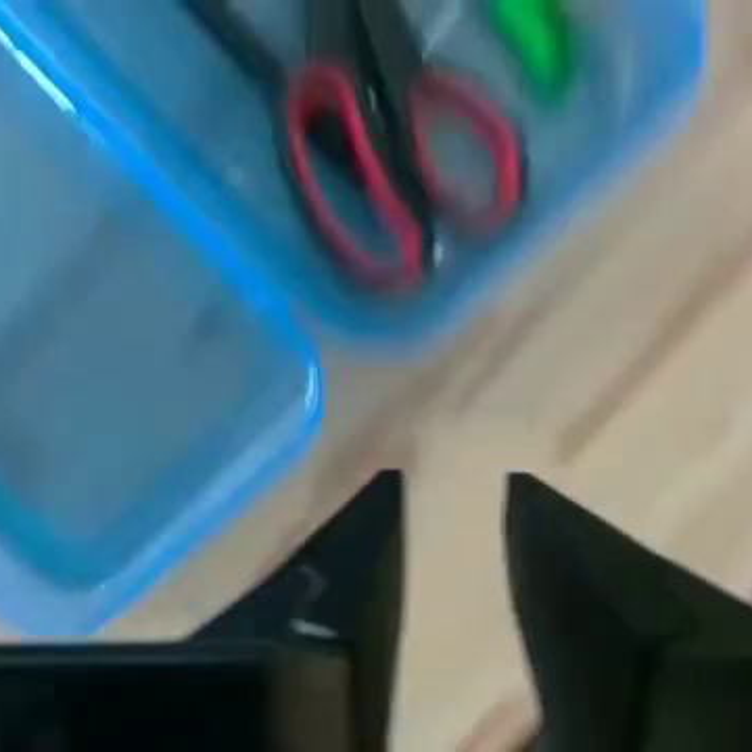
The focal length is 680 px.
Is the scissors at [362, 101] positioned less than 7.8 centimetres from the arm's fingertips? no
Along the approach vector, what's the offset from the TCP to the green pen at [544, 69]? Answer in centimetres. around 15.1 centimetres
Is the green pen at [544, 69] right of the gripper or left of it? right
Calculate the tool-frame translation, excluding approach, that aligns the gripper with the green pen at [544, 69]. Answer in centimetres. 3.9 centimetres right / 7.7 centimetres up
